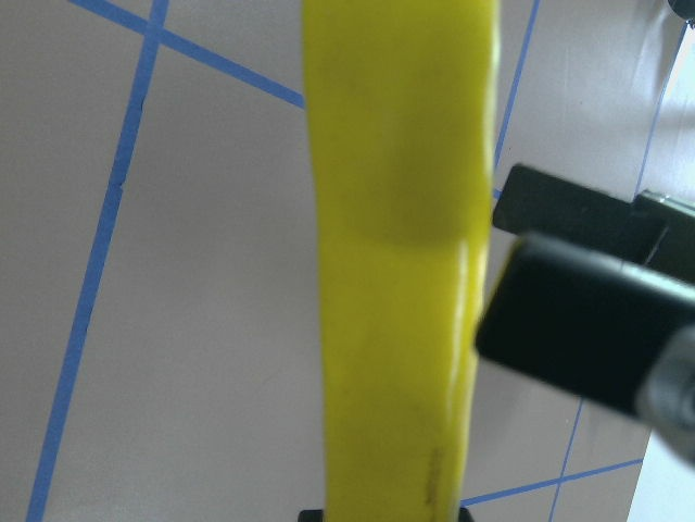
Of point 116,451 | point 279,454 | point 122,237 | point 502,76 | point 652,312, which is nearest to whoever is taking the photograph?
point 652,312

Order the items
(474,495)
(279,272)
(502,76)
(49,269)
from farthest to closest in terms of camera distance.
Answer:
(474,495) > (502,76) > (279,272) > (49,269)

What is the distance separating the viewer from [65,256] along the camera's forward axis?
0.323m

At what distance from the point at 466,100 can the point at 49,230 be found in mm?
302

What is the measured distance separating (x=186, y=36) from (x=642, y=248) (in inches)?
12.68

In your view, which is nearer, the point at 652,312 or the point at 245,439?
the point at 652,312

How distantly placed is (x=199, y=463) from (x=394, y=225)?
0.369m

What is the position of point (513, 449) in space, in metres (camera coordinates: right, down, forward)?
(0.243, 0.274, 0.740)

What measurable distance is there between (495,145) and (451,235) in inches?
20.29

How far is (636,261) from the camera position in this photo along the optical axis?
13.4cm

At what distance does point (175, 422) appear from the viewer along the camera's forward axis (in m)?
0.392

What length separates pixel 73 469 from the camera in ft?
1.145

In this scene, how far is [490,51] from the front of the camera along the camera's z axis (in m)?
0.097

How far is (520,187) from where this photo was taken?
16.6cm

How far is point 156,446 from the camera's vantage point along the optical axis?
0.385m

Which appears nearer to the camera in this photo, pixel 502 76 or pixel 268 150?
pixel 268 150

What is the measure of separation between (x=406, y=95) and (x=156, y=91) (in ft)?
0.944

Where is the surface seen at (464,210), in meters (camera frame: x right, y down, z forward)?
(0.025, -0.011, 0.109)

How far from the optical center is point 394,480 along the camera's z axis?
12.8 cm

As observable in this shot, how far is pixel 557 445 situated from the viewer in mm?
833

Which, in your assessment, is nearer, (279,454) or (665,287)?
(665,287)

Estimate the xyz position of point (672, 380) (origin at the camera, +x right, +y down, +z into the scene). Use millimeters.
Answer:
(54, 19, 83)

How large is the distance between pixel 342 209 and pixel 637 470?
1.272 meters
